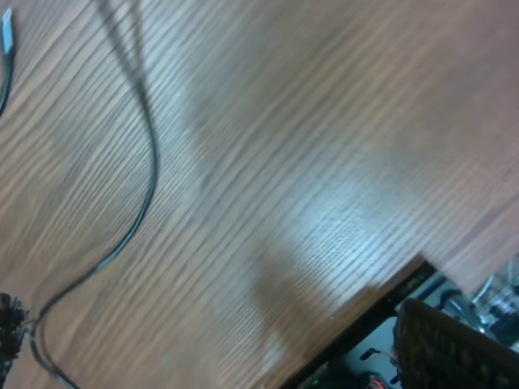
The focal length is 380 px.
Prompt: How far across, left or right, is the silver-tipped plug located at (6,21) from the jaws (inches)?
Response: left: 6.4

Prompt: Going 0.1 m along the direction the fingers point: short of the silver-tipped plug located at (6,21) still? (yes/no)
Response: yes

